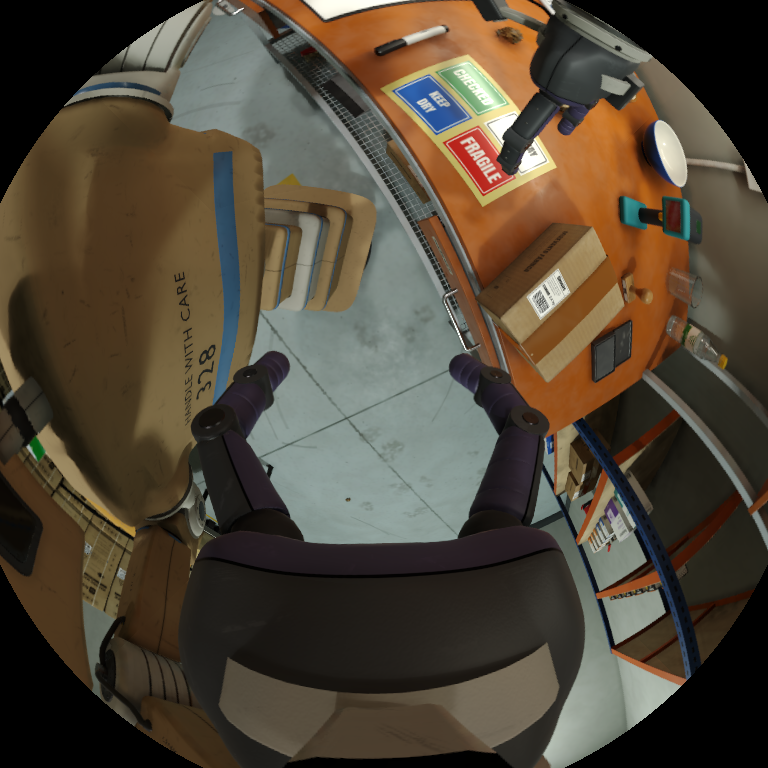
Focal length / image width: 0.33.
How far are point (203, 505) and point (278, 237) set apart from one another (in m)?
0.490

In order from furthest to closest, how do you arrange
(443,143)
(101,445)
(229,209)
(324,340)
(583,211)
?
(324,340) > (583,211) > (443,143) > (229,209) > (101,445)

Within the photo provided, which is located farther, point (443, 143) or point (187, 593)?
point (443, 143)

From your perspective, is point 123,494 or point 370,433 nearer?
point 123,494

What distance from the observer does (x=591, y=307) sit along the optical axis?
10.71 inches

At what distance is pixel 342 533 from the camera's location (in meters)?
2.643

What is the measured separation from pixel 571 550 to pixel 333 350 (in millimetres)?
3833

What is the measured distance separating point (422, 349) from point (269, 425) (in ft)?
3.789

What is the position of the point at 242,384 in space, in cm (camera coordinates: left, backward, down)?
(6.2, -10.0, 0.0)

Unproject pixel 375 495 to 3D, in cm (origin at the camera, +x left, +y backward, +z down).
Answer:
(7.6, -214.9, 100.2)

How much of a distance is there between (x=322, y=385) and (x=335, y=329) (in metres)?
0.366

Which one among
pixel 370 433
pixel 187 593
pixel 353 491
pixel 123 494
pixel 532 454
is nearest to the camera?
pixel 187 593

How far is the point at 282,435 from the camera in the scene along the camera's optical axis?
1.709 m

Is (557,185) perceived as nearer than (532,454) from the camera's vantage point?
No

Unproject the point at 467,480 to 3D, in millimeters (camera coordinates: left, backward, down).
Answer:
(-742, -2081, 858)

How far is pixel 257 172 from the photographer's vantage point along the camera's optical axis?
215mm

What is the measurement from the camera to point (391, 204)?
80.1 centimetres

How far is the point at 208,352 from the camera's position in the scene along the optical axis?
0.762 ft

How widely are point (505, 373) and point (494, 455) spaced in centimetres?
5.4

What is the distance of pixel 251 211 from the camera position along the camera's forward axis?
0.230m

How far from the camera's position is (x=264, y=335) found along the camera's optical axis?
4.230 feet

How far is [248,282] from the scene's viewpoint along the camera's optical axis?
0.269 metres

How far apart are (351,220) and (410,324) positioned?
2.079 feet
